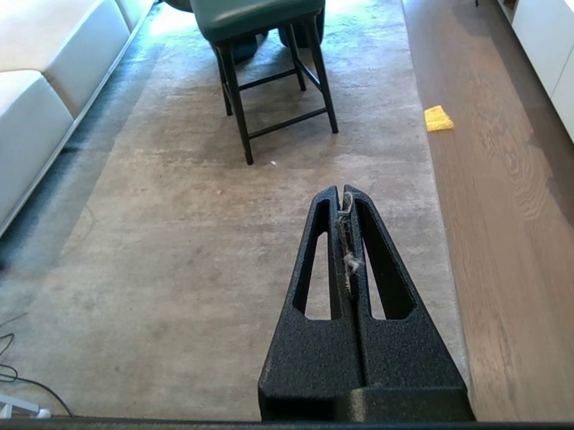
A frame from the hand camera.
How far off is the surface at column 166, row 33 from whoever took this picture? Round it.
Its depth is about 102 inches.
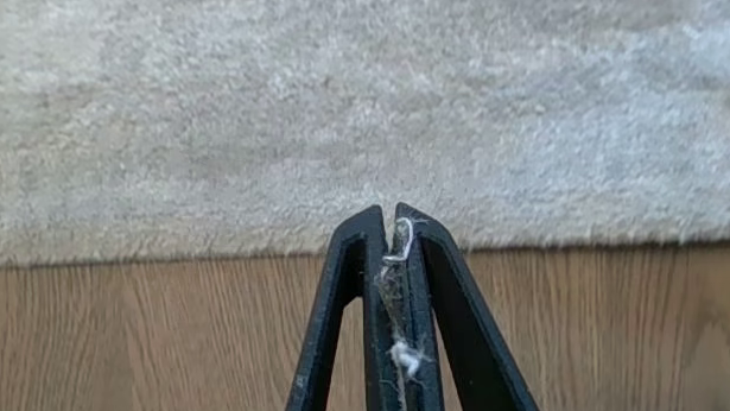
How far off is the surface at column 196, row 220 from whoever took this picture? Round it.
Its depth is about 21 inches.
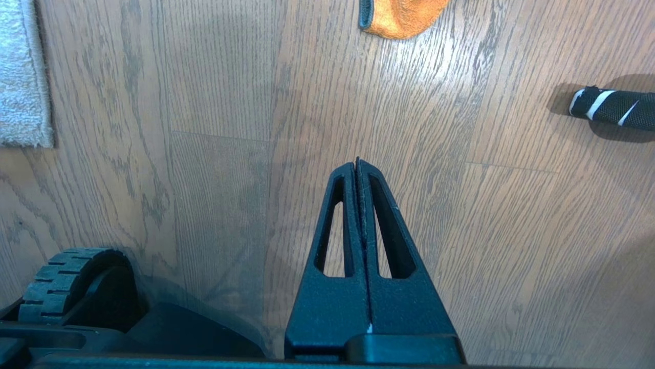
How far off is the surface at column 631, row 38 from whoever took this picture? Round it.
Its depth is about 15 inches.
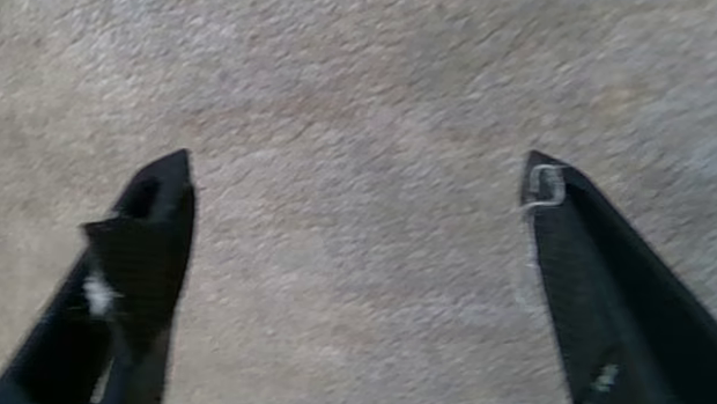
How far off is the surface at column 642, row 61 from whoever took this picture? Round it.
Its depth is about 10 inches.
